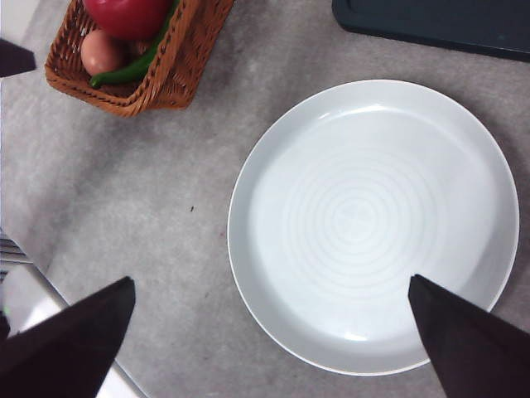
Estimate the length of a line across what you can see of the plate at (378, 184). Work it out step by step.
Actual size ≈ 18.1 cm
Opposite edges: (257, 320), (486, 129)
Size in pixels = sqrt((486 - 257)^2 + (320 - 129)^2) = 298 px
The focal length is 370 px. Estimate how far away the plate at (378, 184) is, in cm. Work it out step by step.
Depth = focal length * actual size / size in pixels = 370 * 18.1 / 298 = 22.5 cm
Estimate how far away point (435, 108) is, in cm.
22.8
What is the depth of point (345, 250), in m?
0.25
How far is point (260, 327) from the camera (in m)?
0.27
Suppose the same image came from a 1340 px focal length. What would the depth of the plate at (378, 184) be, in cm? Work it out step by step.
Depth = focal length * actual size / size in pixels = 1340 * 18.1 / 298 = 81.4 cm
